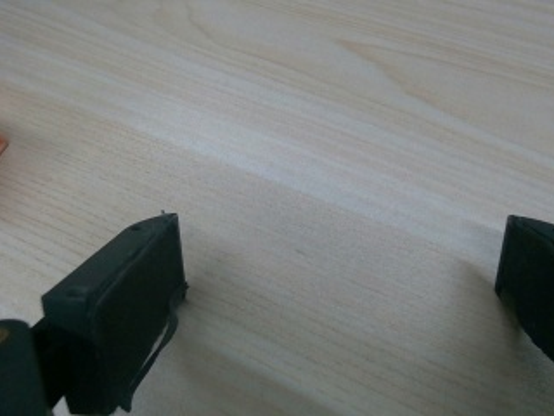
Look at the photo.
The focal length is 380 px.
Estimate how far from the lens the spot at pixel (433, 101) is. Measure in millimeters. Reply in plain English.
The z-distance from the camera to the spot at pixel (433, 101) is 130 mm.
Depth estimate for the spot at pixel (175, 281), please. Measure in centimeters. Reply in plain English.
In camera coordinates, the spot at pixel (175, 281) has a depth of 9.1 cm.
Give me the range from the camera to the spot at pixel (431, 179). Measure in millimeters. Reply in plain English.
The estimated depth of the spot at pixel (431, 179) from the camera is 115 mm.
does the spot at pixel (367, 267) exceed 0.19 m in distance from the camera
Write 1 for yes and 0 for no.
0
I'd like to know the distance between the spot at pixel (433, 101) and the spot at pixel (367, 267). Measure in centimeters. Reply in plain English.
The actual distance between the spot at pixel (433, 101) and the spot at pixel (367, 267) is close to 6.8 cm.
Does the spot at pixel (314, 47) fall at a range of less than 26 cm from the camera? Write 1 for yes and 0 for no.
1
